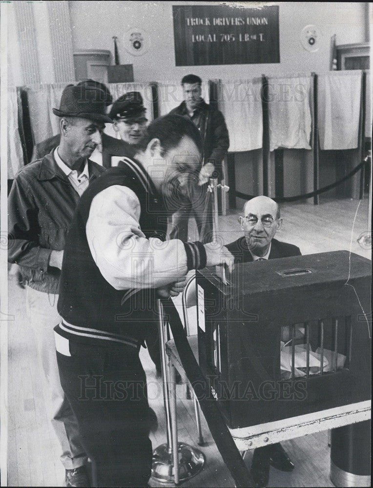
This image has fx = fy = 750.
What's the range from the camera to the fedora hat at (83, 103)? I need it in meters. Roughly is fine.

2.9

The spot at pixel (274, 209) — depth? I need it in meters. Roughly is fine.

3.1

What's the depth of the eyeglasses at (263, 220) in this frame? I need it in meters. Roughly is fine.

3.1

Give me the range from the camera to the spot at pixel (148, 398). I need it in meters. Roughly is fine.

3.2

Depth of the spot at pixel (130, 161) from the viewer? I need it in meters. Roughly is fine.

3.0

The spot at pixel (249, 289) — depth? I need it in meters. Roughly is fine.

2.9

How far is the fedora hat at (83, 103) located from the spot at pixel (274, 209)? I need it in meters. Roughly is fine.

0.9

